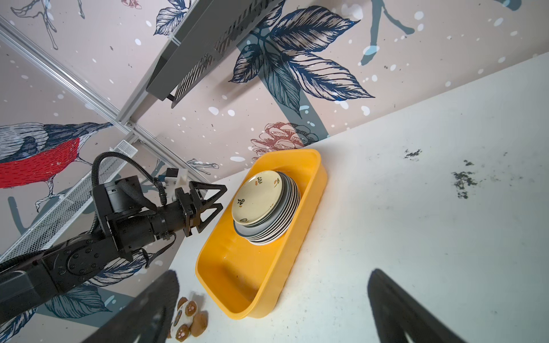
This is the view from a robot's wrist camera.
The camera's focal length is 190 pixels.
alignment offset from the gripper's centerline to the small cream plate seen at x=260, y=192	30 mm left, then 192 mm down
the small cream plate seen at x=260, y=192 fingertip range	414 mm
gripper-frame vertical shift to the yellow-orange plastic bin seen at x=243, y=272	323 mm down
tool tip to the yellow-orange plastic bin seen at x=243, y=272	410 mm
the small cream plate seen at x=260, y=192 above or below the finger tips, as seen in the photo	above
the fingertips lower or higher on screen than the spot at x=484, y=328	higher
